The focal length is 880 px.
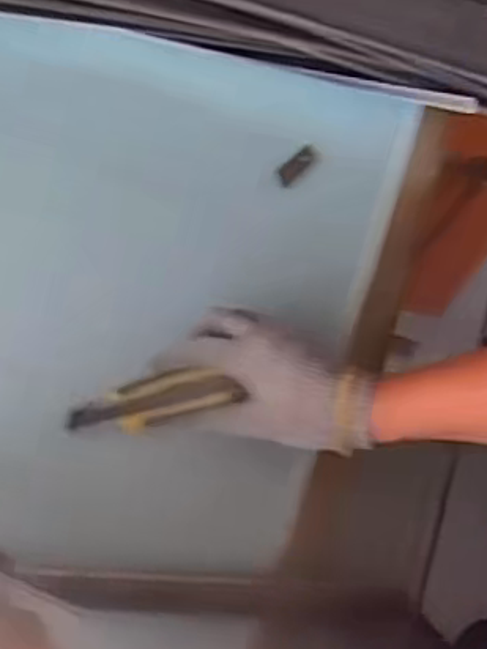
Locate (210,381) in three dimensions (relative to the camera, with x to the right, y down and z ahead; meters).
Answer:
(-0.025, 0.042, 0.631)

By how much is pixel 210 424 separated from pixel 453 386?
0.538 feet

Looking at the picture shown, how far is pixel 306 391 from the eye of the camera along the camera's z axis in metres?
0.590

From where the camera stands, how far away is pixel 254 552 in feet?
1.940

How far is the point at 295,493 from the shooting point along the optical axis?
1.966ft

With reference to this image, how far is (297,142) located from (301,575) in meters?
0.412

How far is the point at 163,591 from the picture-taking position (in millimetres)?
574

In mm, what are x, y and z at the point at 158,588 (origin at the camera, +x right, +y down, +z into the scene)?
(-57, 177, 574)

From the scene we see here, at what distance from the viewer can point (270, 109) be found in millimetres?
813

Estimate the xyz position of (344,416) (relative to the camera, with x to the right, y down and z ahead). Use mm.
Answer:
(64, 61, 580)

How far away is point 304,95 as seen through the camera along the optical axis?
2.644 ft

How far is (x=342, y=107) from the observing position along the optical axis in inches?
32.33

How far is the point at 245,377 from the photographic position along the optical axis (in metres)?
0.601

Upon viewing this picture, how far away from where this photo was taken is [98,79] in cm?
80.1
